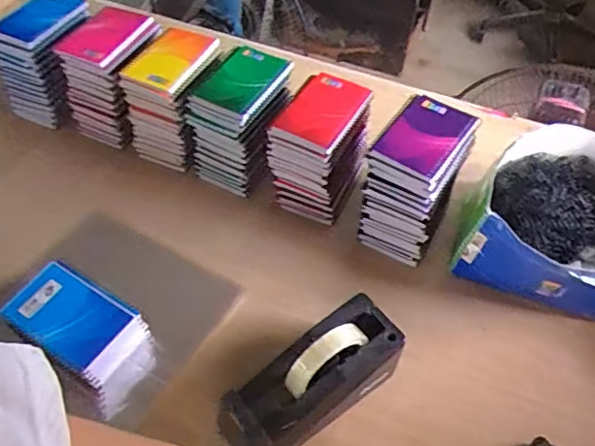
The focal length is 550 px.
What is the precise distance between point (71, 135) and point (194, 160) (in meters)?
0.240

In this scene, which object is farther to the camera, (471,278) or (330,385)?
(471,278)

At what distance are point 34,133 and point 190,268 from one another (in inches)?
16.33

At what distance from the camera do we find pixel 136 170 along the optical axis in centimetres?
89.7

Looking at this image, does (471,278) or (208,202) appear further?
(208,202)

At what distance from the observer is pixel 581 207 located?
701 mm

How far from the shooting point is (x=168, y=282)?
731 millimetres

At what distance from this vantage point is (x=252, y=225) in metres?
0.813

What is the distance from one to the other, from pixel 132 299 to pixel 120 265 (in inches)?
2.20

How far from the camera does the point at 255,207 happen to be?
33.25 inches

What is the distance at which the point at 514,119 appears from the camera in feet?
3.243

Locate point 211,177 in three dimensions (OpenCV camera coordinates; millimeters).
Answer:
(-135, -71, 858)

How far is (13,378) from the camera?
0.280 m

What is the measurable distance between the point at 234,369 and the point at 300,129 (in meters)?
0.314

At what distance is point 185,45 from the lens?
0.838 meters

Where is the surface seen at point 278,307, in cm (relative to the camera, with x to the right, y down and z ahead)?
(-2.5, 11.1, 71.3)

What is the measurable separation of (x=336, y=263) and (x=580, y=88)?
729mm

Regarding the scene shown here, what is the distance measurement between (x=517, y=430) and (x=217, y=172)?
0.535 meters

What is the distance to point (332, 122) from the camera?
0.720m

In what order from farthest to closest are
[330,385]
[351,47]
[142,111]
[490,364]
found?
[351,47] → [142,111] → [490,364] → [330,385]

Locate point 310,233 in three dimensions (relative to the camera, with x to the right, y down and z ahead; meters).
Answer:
(0.019, 0.015, 0.805)

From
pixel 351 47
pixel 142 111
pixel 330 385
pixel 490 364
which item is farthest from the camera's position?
pixel 351 47

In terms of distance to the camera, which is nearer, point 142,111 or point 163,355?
point 163,355
